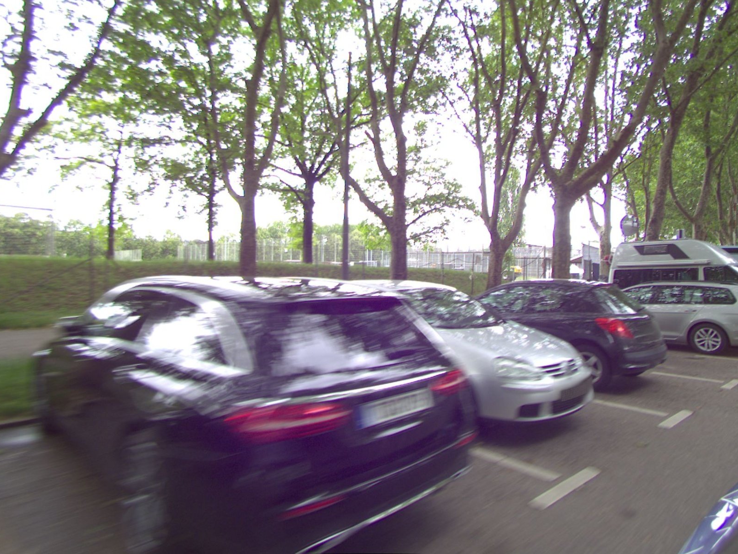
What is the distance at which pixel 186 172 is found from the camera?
2068cm

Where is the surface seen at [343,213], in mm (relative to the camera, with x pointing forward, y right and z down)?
(17230, -945, -2282)

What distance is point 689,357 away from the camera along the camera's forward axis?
8.64m

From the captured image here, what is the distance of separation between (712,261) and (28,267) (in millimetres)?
21332

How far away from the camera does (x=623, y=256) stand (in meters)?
15.2

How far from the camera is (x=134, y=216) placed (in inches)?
1089

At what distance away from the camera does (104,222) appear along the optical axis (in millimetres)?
24263

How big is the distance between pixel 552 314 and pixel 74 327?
19.1 ft

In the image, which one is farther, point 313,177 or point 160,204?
point 313,177

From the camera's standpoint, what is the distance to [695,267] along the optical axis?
13.7m

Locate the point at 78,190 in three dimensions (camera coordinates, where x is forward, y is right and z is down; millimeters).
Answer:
(26921, -17141, -4914)

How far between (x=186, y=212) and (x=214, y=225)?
4.71 metres

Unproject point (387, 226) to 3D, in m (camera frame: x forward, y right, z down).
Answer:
(18.87, 0.78, -2.00)

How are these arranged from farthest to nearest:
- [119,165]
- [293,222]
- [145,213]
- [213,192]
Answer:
[293,222]
[145,213]
[119,165]
[213,192]

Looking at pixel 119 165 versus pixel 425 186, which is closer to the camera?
pixel 119 165

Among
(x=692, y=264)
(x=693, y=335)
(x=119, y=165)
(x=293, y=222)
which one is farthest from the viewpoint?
(x=293, y=222)

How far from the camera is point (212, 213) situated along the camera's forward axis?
23.0 m

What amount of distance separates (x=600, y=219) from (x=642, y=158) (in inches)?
245

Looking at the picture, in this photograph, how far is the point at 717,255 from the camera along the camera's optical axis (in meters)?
13.3

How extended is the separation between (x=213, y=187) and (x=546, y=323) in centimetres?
1926

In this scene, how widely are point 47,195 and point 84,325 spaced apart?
25.7 metres

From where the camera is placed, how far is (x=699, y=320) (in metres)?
9.31

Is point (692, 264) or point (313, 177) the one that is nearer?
point (692, 264)
